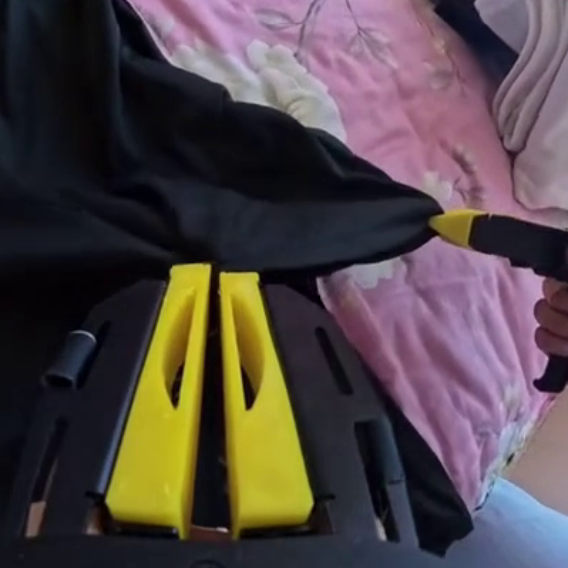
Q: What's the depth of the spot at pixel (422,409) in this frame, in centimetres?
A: 39.4 cm.
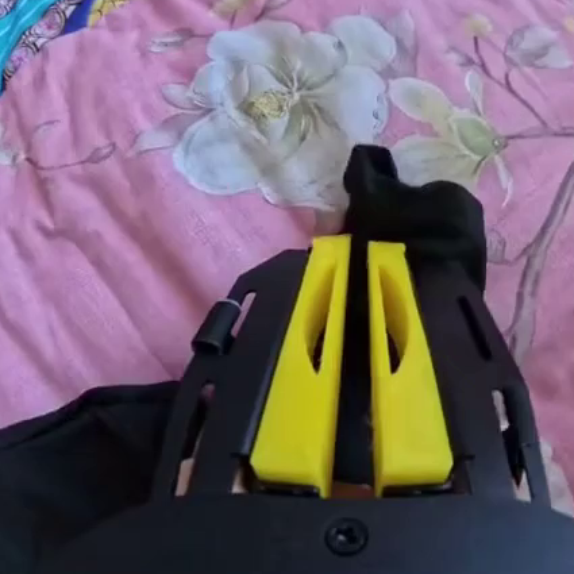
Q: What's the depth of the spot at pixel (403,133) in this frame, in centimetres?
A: 19.4 cm.
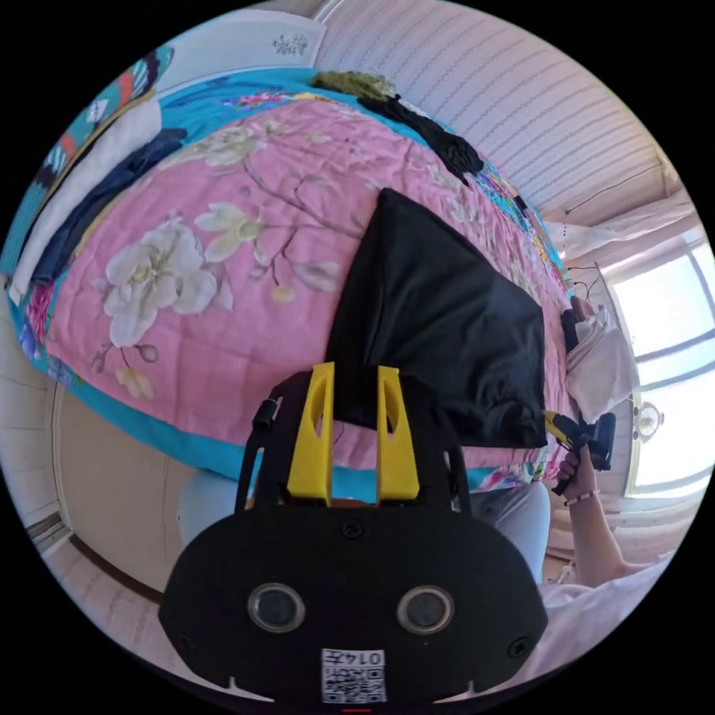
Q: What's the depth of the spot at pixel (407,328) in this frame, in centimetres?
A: 25.4 cm.
